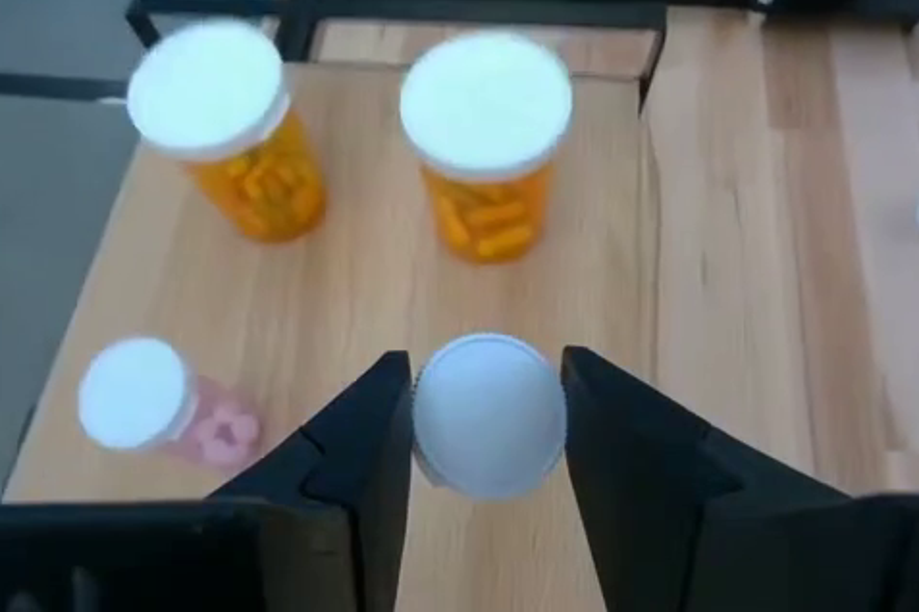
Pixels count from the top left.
### A person stands in front of the camera, facing it. Which of their hands, left or right, is nearer to the pink vial at column 155, row 408?
Right.

### Suppose the pink vial at column 155, row 408 leans over sideways onto the white cap at column 488, row 83. Which side of the pink vial at column 155, row 408 should be propped, left or right, camera's view?
Right.

